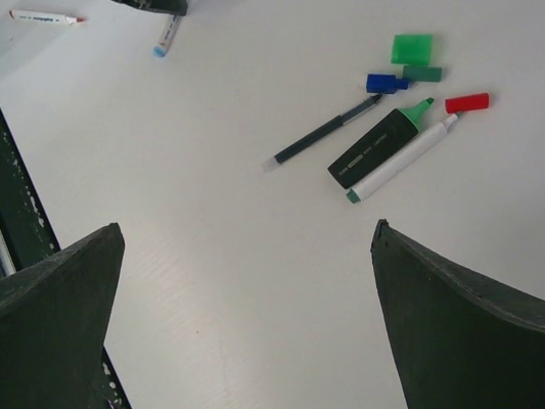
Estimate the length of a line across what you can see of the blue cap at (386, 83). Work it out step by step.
Actual span ≈ 3.4 cm
Opposite edges: (366, 83), (408, 85)
Span in the image = √((408 − 366)² + (85 − 83)²) = 42 px
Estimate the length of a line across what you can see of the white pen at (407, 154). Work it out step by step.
Actual span ≈ 10.6 cm
Opposite edges: (350, 199), (457, 116)
Span in the image = √((457 − 350)² + (199 − 116)²) = 135 px
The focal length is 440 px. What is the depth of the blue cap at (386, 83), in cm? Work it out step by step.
Distance = focal length × actual span ÷ span in the image = 440 × 3.4 ÷ 42 = 35.6 cm
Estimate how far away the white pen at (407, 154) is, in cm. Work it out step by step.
Distance = focal length × actual span ÷ span in the image = 440 × 10.6 ÷ 135 = 34.5 cm
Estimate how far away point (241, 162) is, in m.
0.394
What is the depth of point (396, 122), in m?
0.346
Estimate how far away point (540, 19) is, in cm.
34.9
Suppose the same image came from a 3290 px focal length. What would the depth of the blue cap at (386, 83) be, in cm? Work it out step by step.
Distance = focal length × actual span ÷ span in the image = 3290 × 3.4 ÷ 42 = 266.3 cm
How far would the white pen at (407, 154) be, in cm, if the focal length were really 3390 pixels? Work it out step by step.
Distance = focal length × actual span ÷ span in the image = 3390 × 10.6 ÷ 135 = 266.2 cm
